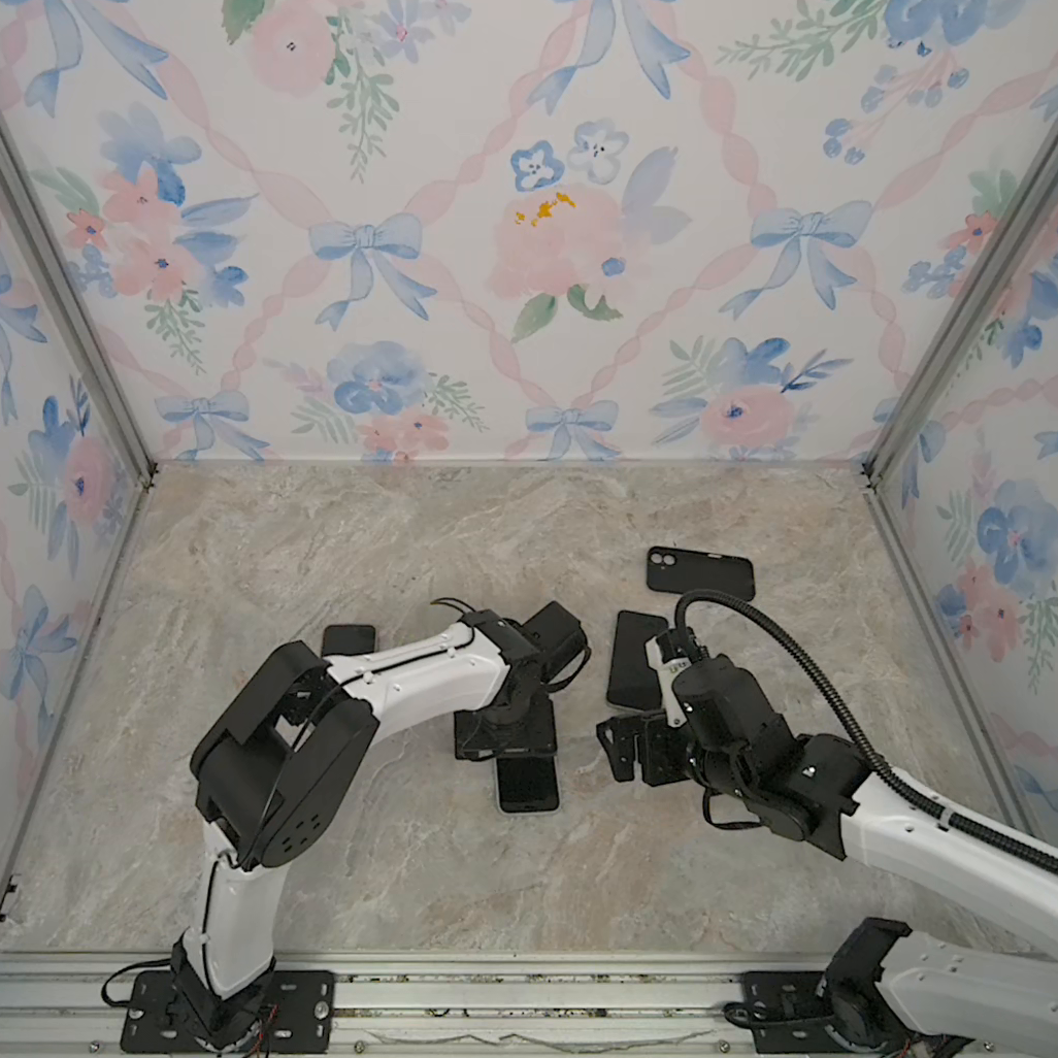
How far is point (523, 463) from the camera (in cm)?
125.7
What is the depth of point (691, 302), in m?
1.05
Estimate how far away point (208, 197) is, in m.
0.93
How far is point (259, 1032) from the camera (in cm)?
74.0
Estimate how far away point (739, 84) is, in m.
0.84
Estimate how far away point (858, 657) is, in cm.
101.6
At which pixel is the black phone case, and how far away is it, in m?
(731, 576), 1.103 m
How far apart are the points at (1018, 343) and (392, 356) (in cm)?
81.3
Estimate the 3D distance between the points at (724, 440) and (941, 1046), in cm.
82.2
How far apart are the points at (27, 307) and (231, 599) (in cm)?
44.8
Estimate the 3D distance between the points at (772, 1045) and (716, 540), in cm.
63.9
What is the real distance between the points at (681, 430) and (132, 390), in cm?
84.6
